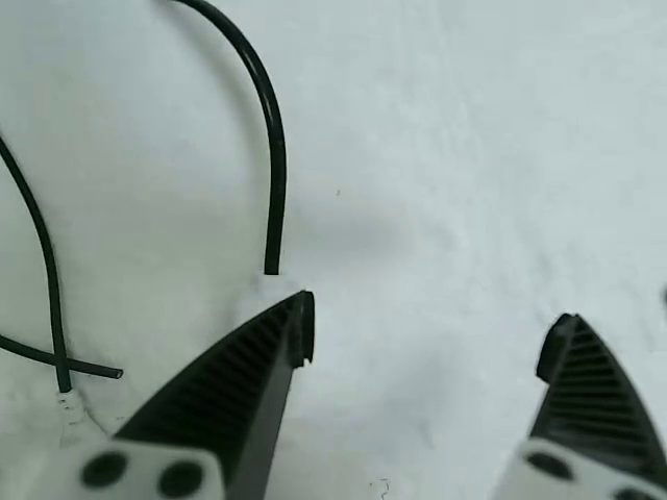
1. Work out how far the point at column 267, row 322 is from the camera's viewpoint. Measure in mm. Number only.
116
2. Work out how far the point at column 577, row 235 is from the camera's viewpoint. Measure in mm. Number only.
169
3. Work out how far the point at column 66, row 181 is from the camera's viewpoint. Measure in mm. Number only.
186
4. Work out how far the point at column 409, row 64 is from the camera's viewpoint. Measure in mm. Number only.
160
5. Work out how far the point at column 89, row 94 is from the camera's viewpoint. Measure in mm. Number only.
174
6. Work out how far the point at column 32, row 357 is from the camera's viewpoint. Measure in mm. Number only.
211
